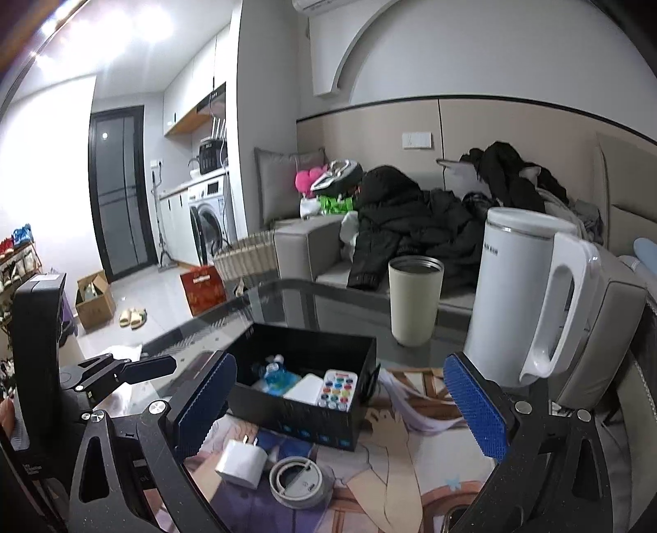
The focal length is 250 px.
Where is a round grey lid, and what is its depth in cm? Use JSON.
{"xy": [298, 482], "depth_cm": 17.5}
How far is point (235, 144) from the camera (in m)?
1.24
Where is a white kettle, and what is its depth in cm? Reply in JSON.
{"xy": [530, 304], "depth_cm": 23.0}
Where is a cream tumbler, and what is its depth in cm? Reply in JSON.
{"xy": [415, 299], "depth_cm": 34.5}
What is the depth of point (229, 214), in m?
1.46
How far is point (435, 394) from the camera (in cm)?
28.3
